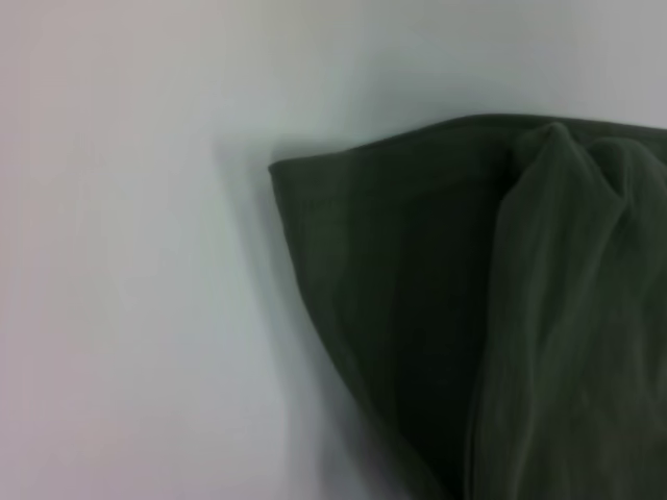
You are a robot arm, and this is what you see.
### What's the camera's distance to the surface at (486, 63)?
23.7 centimeters

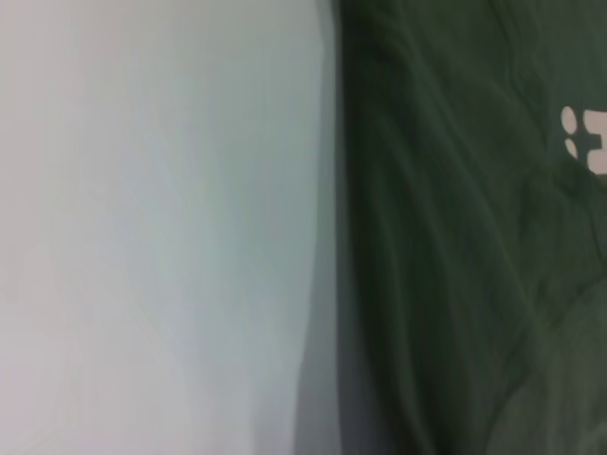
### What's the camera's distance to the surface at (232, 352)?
15.8 centimeters

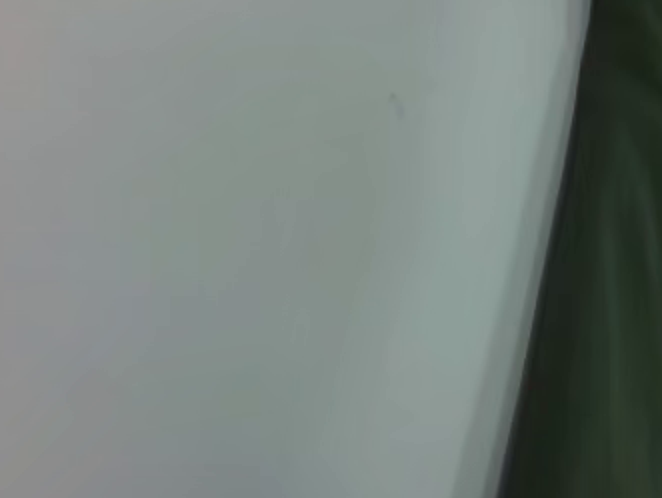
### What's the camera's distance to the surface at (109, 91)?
16.2 centimeters

